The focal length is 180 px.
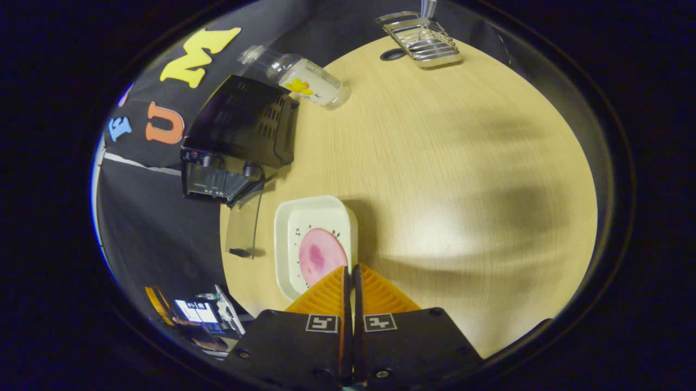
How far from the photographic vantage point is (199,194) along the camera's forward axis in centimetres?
35.9

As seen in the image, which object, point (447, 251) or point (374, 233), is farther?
point (374, 233)

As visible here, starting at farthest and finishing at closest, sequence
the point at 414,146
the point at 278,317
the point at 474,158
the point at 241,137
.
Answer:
1. the point at 241,137
2. the point at 414,146
3. the point at 474,158
4. the point at 278,317

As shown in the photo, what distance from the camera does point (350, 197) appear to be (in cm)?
20.0

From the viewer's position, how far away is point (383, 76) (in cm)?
20.1

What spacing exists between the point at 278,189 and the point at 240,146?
0.13 metres

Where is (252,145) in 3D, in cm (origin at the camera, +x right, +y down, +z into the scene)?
(-14.1, -8.9, 21.5)

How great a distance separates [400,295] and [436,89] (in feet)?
0.78

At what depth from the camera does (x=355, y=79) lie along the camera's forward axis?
9.33 inches

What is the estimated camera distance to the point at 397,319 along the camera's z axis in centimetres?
6.2

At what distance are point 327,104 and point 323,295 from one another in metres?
0.28

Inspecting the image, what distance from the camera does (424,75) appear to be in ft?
0.53

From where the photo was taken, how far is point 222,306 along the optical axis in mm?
792

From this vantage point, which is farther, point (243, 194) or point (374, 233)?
point (243, 194)

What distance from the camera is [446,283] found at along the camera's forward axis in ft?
0.39

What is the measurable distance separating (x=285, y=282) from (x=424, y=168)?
0.23 meters

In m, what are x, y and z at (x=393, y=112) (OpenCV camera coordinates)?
(0.054, -0.120, 0.183)

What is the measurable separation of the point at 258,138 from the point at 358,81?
195 mm

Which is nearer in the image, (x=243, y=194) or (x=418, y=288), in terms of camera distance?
(x=418, y=288)

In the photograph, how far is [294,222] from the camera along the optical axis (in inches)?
8.46

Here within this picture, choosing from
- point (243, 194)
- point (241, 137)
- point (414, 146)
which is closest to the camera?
point (414, 146)

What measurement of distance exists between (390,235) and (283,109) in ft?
1.01

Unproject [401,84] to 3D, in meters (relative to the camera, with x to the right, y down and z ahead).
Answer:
(0.071, -0.176, 0.180)
